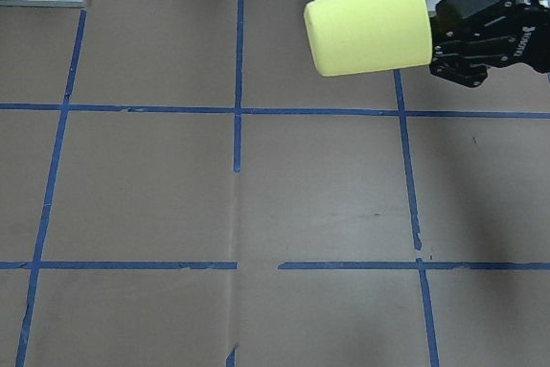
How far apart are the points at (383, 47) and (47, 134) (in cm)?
60.5
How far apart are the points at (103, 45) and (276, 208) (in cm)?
38.0
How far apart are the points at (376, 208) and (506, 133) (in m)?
0.235
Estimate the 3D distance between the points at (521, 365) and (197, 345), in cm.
39.1
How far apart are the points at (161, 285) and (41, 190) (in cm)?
21.7
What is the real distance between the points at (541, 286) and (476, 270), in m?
0.085
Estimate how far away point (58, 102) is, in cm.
96.0
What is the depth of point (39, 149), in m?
0.919
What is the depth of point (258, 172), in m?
0.918
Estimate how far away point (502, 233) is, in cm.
89.7
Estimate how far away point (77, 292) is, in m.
0.829
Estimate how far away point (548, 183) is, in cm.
93.7
